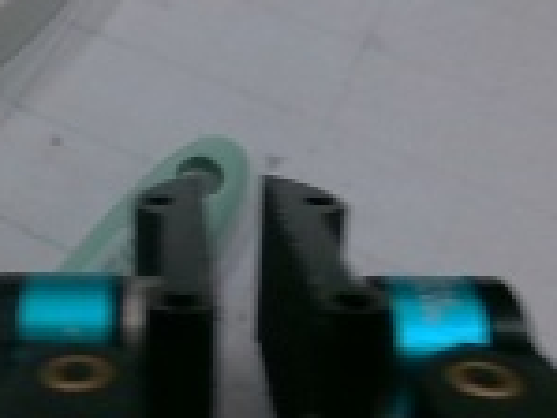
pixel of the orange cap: no orange cap in this image
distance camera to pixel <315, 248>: 8.3 cm
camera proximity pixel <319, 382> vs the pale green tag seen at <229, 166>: pixel <319, 382>
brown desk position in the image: no brown desk visible
